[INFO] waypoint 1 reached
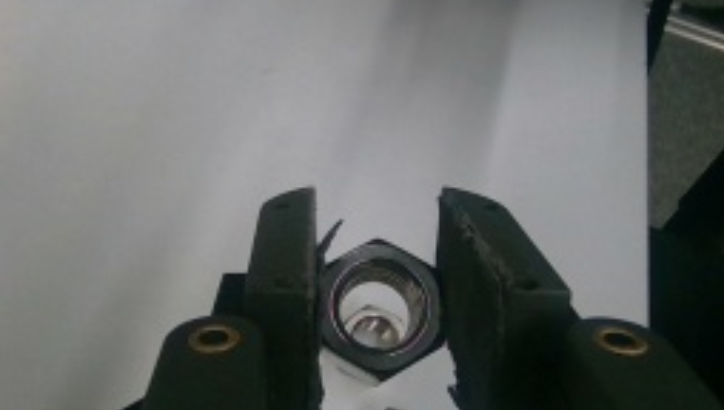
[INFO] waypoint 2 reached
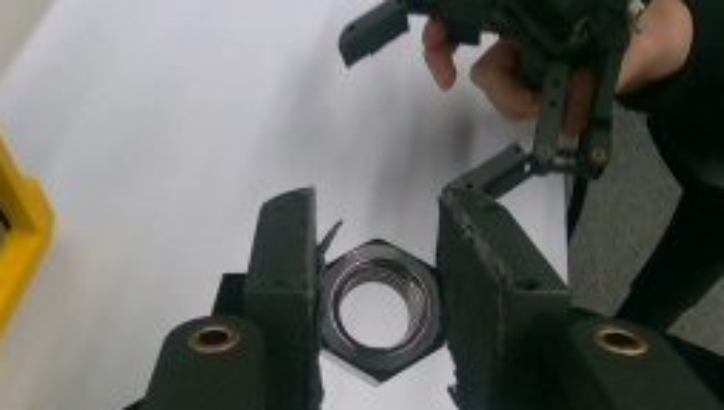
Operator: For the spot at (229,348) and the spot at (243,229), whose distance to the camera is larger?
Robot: The spot at (243,229).
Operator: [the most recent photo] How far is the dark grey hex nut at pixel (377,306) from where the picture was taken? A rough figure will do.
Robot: Approx. 341 millimetres.
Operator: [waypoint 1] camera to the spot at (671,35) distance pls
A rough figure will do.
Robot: Approx. 1332 millimetres.
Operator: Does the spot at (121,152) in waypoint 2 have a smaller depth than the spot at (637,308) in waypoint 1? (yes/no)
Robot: No.
